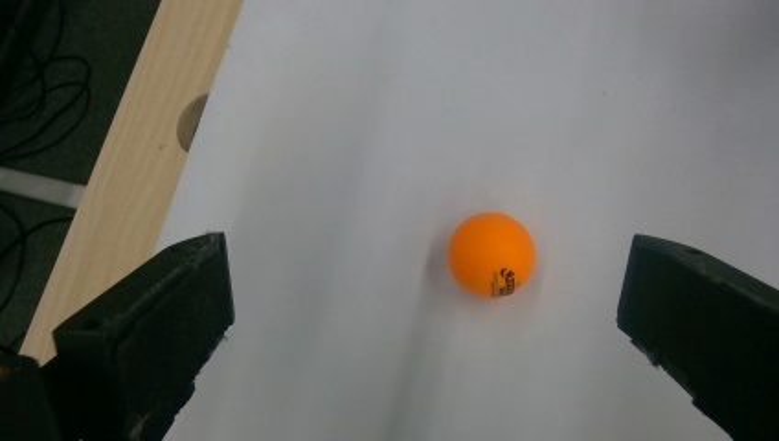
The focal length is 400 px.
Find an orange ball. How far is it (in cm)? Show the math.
Position in the image: (491, 243)
Endpoints: (449, 255), (533, 255)
Apparent span = 533 − 449 = 84 px
Physical span ≈ 3.7 cm
Distance from the camera = focal length × physical span / apparent span = 400 × 3.7 / 84 = 17.6 cm
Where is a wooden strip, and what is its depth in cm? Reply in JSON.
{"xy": [127, 195], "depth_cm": 29.1}
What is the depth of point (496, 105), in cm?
22.8
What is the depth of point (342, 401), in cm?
20.8
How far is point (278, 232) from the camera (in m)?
0.24
